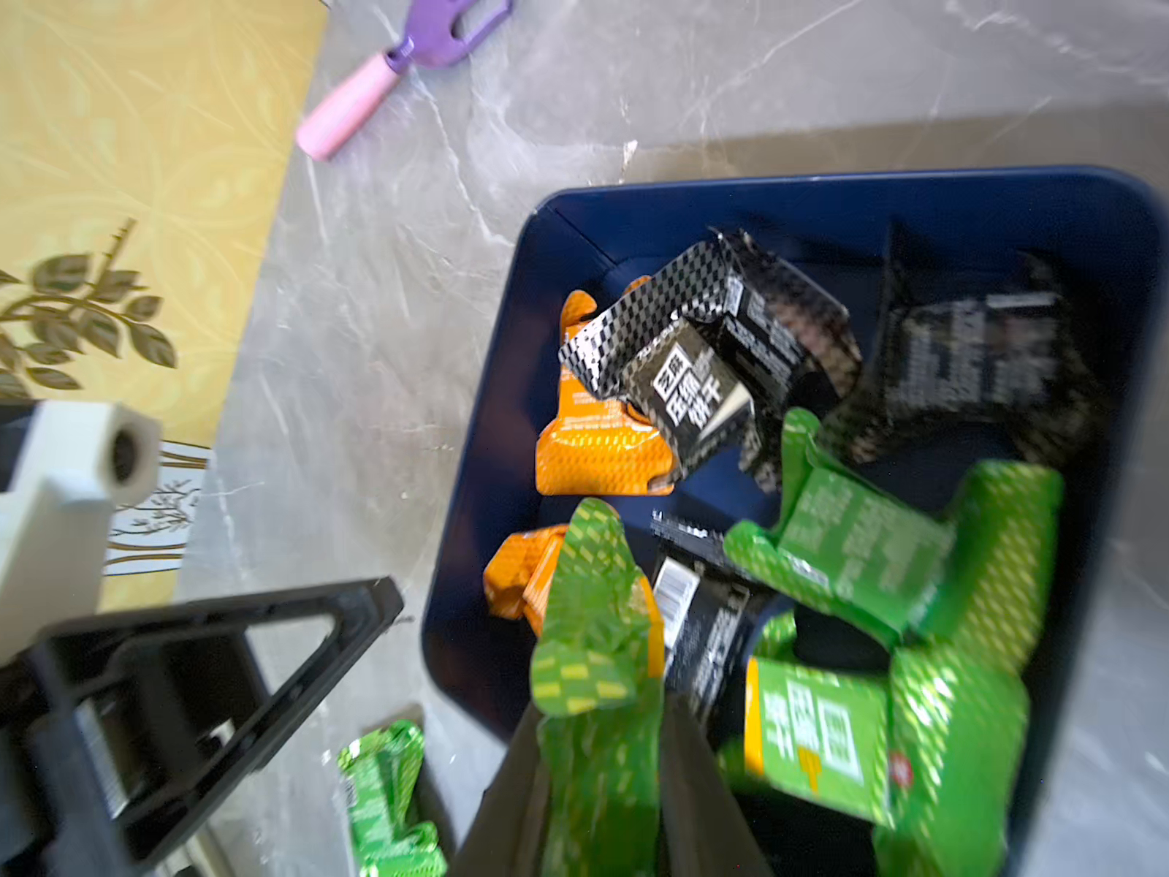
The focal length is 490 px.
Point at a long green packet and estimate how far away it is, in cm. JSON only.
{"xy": [619, 805], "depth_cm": 7.2}
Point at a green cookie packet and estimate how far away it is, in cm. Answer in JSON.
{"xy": [951, 579], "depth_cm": 13.7}
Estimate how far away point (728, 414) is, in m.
0.166
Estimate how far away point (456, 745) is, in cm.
25.1
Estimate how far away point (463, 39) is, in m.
0.330
